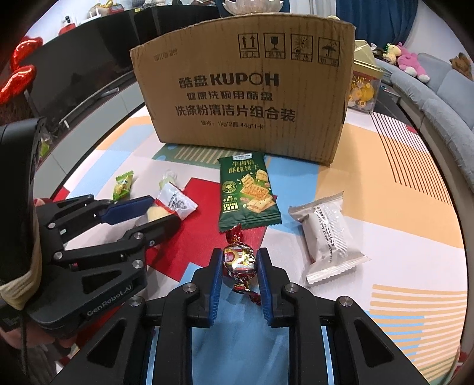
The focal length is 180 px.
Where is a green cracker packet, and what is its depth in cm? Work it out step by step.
Pixel: (247, 202)
Endpoints: (221, 195), (270, 186)
Size in pixels = √((270 - 221)² + (195 - 186)²) = 50 px
Actual size ≈ 4.6 cm
Distance from the camera = focal length · actual size / size in pixels = 180 · 4.6 / 50 = 16.6 cm
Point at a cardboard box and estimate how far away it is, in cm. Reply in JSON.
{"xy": [259, 82], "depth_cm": 13.4}
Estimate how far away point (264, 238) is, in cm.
14.7
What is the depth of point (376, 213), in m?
0.144
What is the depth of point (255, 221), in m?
0.152
